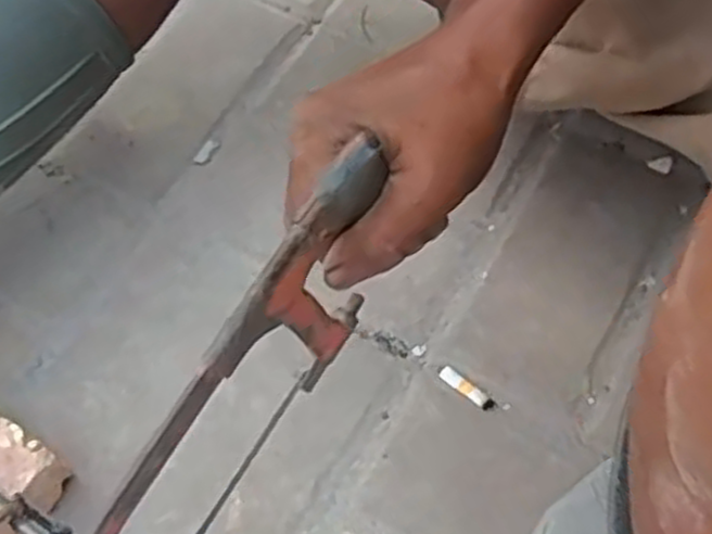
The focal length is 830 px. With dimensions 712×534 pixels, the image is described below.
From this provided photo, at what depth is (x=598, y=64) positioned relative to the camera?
0.43m

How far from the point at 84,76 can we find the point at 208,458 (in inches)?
9.42

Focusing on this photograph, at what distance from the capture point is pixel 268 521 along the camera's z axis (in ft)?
1.60

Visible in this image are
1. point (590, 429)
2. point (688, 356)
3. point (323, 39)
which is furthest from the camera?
point (323, 39)

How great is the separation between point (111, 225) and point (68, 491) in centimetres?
18.8

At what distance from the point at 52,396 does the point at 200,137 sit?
0.21 metres

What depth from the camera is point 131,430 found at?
0.52 metres

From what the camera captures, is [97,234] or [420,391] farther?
[97,234]

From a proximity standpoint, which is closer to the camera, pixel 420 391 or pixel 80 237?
pixel 420 391

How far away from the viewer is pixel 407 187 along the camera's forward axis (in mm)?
318

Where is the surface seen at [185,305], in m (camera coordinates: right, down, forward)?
(-0.116, 0.026, 0.560)

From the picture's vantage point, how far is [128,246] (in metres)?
0.58

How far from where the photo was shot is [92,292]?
56.5cm

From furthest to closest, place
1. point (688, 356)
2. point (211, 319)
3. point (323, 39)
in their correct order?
point (323, 39), point (211, 319), point (688, 356)

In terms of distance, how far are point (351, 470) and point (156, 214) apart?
0.23m

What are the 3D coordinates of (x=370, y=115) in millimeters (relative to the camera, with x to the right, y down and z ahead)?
(6, -58, 318)

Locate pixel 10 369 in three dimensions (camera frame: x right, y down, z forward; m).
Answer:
(-0.227, 0.067, 0.543)

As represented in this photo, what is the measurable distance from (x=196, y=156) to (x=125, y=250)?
0.09 metres

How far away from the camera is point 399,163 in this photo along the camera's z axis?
318 millimetres

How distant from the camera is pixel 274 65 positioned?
645mm

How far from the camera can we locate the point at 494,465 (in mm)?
493

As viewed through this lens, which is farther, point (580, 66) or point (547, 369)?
point (547, 369)

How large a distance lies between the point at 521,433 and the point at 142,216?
30.0cm
